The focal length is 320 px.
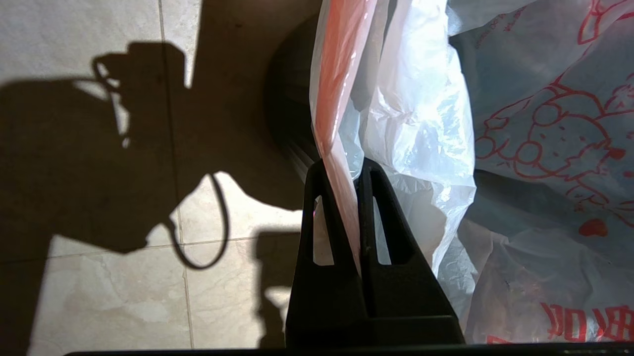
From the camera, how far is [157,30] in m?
0.327

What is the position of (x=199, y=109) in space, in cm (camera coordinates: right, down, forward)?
(-13.0, -8.2, 35.9)

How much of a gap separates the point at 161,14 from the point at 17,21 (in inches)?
4.77

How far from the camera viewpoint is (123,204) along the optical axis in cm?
36.2

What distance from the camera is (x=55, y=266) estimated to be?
35.7 cm

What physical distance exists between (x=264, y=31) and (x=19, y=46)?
229 millimetres

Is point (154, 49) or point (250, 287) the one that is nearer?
point (154, 49)

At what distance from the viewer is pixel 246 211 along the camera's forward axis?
40.8cm

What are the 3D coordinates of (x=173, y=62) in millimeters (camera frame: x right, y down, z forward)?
(-151, -127, 339)

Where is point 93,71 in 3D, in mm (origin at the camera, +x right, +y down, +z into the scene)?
(-222, -111, 320)

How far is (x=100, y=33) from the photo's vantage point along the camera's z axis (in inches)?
12.34

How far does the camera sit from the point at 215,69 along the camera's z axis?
35.4cm

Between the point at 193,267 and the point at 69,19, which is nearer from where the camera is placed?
the point at 69,19

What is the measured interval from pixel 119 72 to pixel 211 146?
0.116 metres

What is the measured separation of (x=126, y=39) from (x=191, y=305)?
1.053 ft

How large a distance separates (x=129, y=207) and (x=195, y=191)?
0.073 m

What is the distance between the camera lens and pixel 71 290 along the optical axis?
0.369 m

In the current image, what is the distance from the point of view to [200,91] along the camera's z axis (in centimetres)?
35.5

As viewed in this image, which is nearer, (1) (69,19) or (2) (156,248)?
(1) (69,19)

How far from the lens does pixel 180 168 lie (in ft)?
1.214

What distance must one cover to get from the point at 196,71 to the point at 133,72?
0.061 meters
